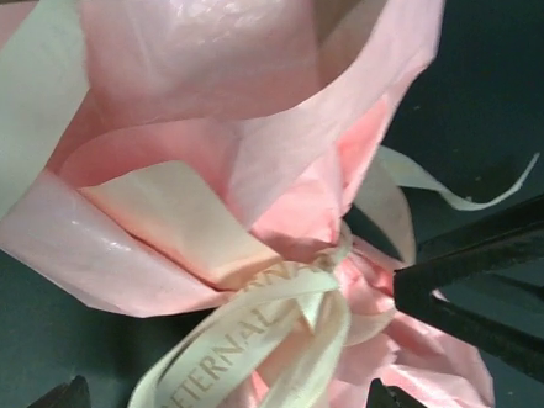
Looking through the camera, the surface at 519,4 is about 0.390m away.
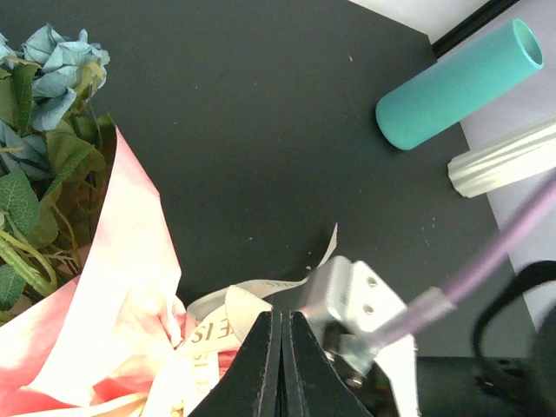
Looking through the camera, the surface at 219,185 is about 0.366m away.
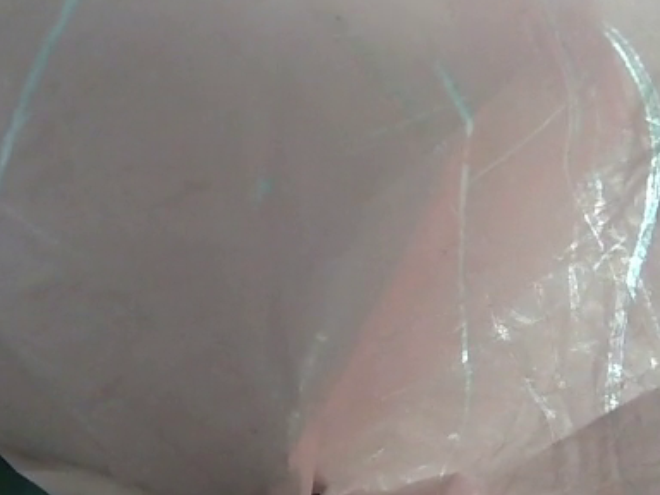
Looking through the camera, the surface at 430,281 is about 0.150m away.
